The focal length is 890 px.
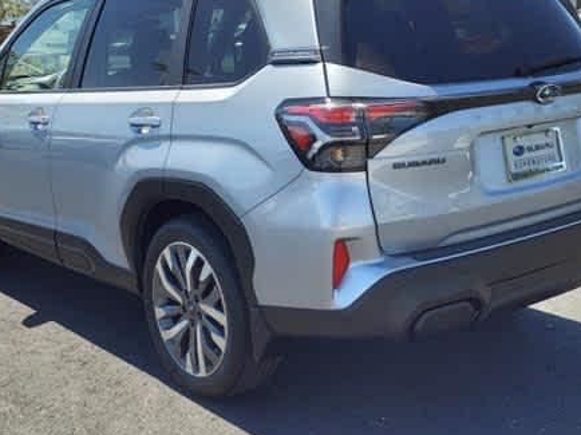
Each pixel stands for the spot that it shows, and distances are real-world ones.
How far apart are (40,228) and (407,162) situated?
246 cm

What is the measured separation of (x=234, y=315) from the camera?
3.55m

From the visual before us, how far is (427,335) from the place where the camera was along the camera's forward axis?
3.25 m

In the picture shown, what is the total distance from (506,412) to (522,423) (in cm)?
11

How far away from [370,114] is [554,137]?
0.94m

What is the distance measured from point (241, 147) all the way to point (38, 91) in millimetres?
1880

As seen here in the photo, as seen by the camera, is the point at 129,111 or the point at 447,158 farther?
the point at 129,111

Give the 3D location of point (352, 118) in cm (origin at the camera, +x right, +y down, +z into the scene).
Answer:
(22, -35, 309)

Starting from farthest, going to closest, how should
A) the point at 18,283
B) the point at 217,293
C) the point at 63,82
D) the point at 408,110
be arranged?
1. the point at 18,283
2. the point at 63,82
3. the point at 217,293
4. the point at 408,110

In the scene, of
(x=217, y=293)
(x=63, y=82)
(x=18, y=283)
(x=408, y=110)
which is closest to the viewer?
(x=408, y=110)

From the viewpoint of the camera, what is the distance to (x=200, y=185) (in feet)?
11.7

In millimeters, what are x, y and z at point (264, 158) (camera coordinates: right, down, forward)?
(-98, -220, 3305)

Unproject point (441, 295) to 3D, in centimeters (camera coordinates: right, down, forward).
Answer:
(54, 28, 317)

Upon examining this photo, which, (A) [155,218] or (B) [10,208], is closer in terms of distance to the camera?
(A) [155,218]

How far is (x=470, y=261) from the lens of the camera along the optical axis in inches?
128

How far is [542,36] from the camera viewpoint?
12.1 feet

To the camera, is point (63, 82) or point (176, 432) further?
point (63, 82)

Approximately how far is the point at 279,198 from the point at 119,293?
2.61 meters

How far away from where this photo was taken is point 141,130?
3928 millimetres

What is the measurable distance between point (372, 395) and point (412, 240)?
1005mm

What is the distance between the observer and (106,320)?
5069mm

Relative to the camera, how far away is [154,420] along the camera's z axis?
3764mm

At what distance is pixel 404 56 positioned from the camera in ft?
10.6
